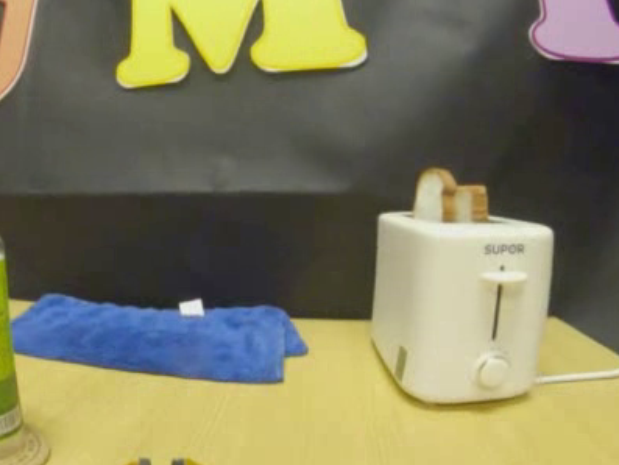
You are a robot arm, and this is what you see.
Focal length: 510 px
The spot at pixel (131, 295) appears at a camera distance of 77.0 centimetres.
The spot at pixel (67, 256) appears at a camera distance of 78.1 centimetres.
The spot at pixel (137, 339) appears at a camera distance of 51.9 centimetres.
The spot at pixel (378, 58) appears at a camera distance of 65.7 centimetres.
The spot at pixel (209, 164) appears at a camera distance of 72.2 centimetres.
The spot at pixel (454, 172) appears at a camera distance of 65.9 centimetres.
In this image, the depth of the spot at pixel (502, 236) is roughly 40.5 centimetres.
